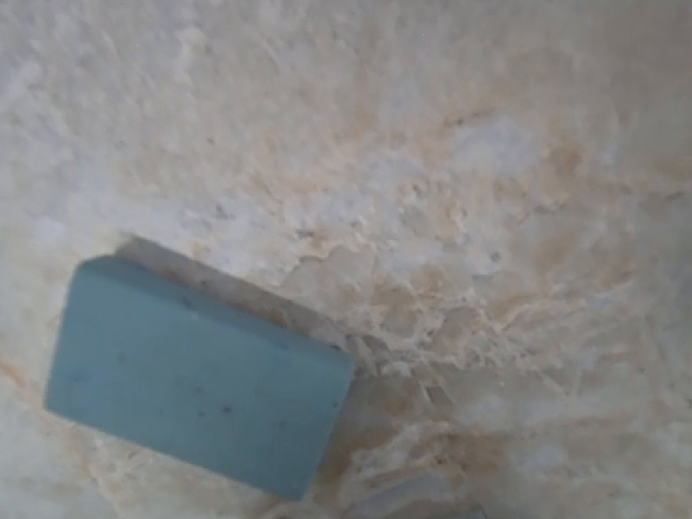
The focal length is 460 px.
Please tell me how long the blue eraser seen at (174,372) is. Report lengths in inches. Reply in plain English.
Based on the photo, the length of the blue eraser seen at (174,372) is estimated at 1.7 inches.
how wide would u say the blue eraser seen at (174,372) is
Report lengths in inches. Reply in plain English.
From the image, the width of the blue eraser seen at (174,372) is estimated at 1.0 inches.
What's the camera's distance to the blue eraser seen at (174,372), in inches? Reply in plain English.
In this image, the depth of the blue eraser seen at (174,372) is roughly 2.8 inches.
